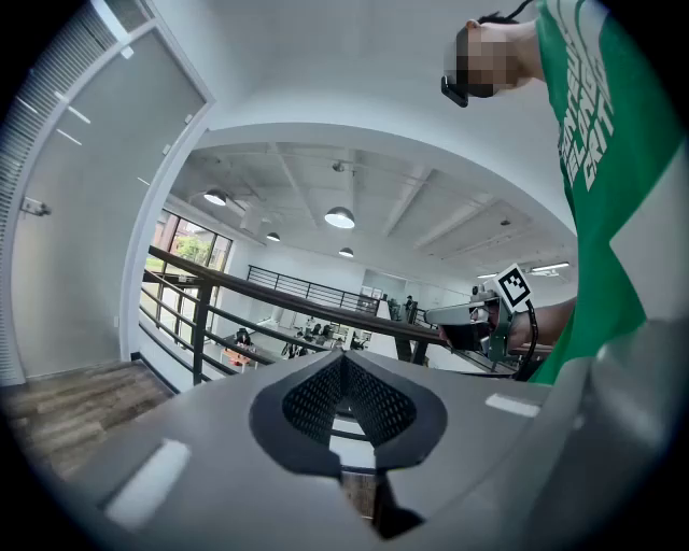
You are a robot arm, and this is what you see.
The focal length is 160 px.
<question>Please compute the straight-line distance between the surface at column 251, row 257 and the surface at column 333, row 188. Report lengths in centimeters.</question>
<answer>395</answer>
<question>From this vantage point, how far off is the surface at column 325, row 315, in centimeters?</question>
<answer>79</answer>
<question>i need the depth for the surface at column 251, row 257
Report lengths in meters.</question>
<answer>5.48</answer>
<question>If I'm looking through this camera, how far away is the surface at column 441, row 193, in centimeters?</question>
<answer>299</answer>
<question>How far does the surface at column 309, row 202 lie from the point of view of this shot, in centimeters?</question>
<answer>410</answer>
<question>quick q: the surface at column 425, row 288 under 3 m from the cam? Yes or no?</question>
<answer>No.</answer>
